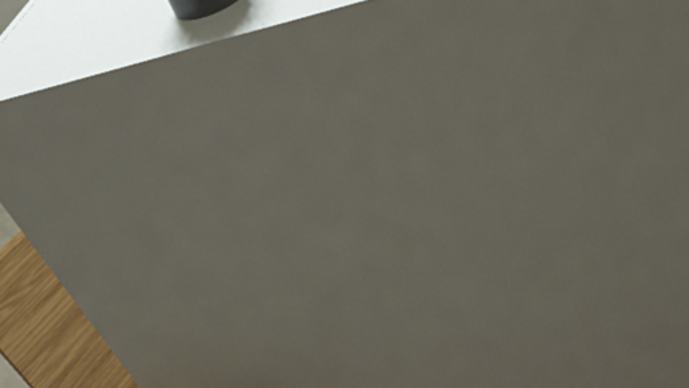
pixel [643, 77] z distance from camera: 47.5 cm
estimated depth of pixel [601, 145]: 50.7 cm
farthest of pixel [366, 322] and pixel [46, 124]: pixel [366, 322]
